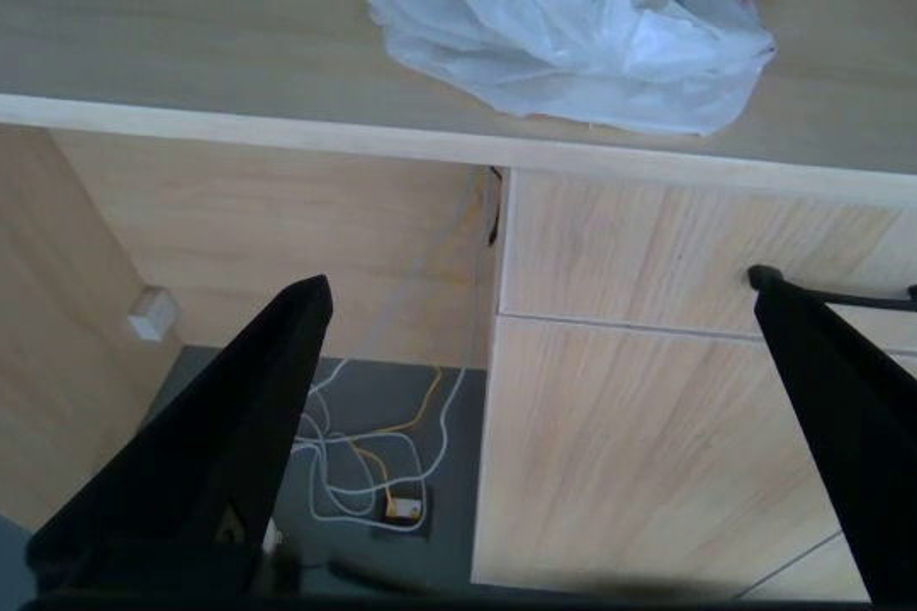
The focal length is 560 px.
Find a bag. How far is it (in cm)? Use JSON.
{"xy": [634, 65], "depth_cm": 24.9}
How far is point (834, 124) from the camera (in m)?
0.316
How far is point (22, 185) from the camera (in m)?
0.808
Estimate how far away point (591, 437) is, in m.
0.516
